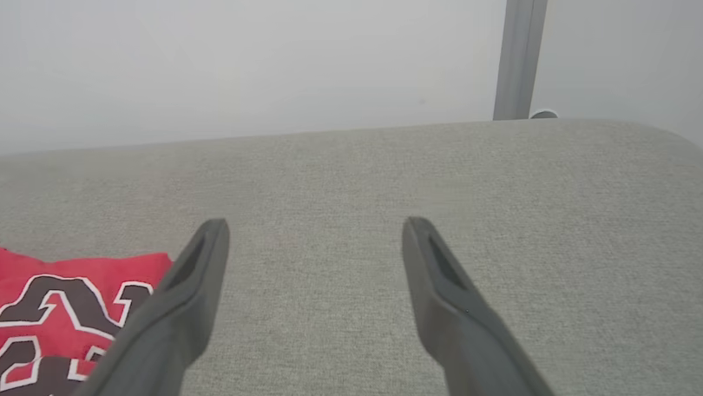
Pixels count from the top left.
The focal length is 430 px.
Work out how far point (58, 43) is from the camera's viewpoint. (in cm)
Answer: Looks like 55.2 centimetres.
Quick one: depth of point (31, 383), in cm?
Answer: Roughly 19.1 centimetres from the viewpoint.
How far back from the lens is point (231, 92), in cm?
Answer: Roughly 60.3 centimetres.
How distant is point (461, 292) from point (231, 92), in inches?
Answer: 22.8 inches
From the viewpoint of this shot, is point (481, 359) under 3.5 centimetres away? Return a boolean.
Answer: False
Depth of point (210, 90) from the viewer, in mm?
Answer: I'd say 600 millimetres.
